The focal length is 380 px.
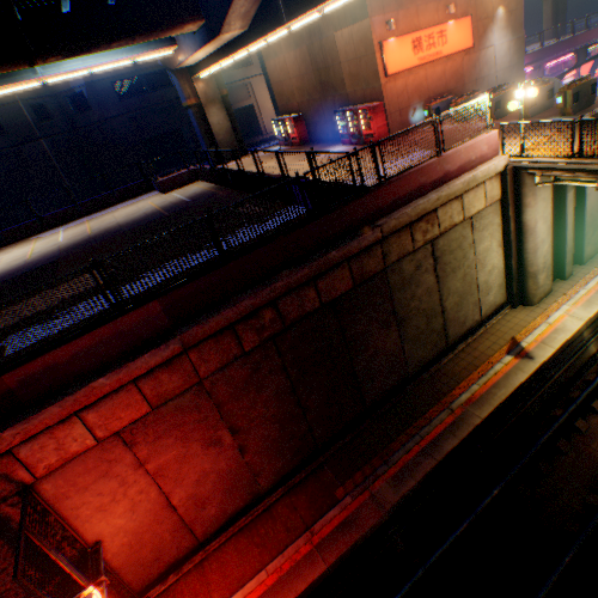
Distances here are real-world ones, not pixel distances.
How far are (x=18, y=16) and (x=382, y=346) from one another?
17703mm

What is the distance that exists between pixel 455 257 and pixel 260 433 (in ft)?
27.9

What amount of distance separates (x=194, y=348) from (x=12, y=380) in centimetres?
337

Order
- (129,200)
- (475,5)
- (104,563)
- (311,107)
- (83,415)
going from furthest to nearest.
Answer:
(129,200)
(311,107)
(475,5)
(104,563)
(83,415)

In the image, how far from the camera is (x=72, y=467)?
8864mm

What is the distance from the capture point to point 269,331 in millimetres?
10153

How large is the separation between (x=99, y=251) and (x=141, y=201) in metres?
9.35

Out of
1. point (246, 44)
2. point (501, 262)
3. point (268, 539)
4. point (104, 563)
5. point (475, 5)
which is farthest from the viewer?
point (475, 5)

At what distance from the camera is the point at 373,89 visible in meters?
19.0

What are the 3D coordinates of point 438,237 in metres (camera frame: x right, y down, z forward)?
(4.63, -2.06, 12.23)

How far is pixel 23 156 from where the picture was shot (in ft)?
107

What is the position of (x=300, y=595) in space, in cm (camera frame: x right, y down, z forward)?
(10, 705, 987)

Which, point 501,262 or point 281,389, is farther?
point 501,262

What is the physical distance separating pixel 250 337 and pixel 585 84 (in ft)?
54.5

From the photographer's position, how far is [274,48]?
24.8m

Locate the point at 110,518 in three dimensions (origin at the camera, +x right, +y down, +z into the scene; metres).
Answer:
(-4.35, 5.06, 9.75)

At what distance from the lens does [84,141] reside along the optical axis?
3589cm

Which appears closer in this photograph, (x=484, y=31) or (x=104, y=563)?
(x=104, y=563)

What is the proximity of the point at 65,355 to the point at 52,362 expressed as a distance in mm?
251

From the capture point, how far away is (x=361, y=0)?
16.8 metres

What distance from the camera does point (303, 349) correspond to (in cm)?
1094

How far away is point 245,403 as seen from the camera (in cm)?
1059

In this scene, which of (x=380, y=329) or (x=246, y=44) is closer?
(x=380, y=329)
